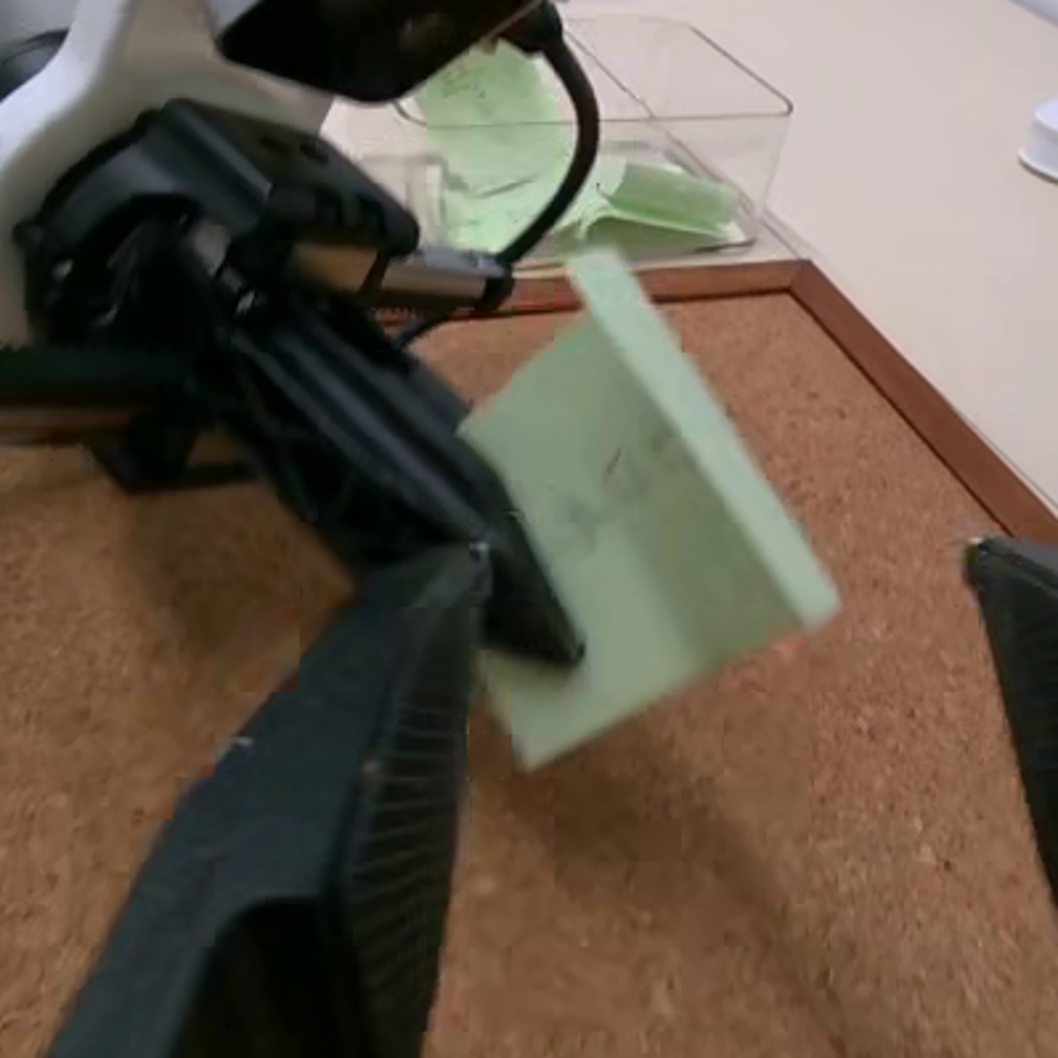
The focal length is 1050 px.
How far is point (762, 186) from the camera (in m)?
0.391
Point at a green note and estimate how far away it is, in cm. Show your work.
Position in the image: (682, 566)
Edges: (522, 368), (683, 685)
Size in the image = sqrt((683 - 522)^2 + (685 - 368)^2) = 356 px
Physical size: about 5.1 cm
Distance from the camera = focal length * physical size / size in the image = 1050 * 5.1 / 356 = 15.0 cm
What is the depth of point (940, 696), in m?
0.232
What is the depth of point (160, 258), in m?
0.159
